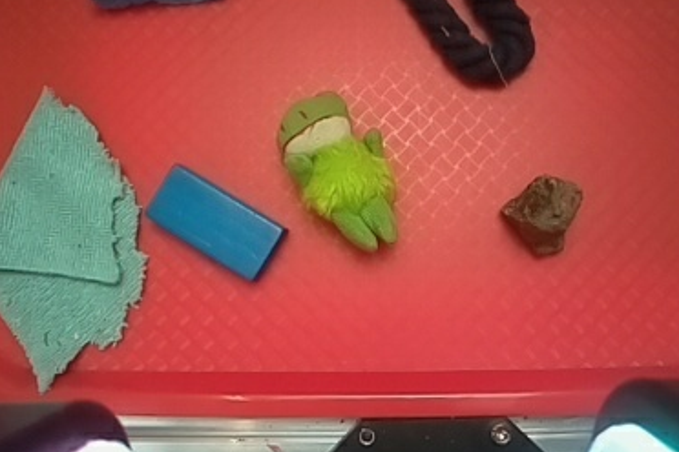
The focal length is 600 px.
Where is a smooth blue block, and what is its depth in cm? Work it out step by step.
Position in the image: (216, 223)
Opposite edges: (158, 189), (270, 257)
Size in pixels = sqrt((270 - 158)^2 + (257 - 189)^2) = 131 px
Actual size: about 6.8 cm
Distance = focal length * actual size / size in pixels = 600 * 6.8 / 131 = 31.1 cm
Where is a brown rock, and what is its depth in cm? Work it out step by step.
Position in the image: (541, 214)
Opposite edges: (520, 239), (578, 186)
Size in pixels = sqrt((578 - 520)^2 + (239 - 186)^2) = 79 px
Actual size: about 3.9 cm
Distance = focal length * actual size / size in pixels = 600 * 3.9 / 79 = 29.6 cm
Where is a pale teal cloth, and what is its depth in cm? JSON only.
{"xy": [57, 232], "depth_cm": 31.7}
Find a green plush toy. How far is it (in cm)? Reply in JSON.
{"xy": [338, 168], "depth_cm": 28.1}
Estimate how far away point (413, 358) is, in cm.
30.8
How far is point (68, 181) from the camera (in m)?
0.318
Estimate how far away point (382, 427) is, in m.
0.286
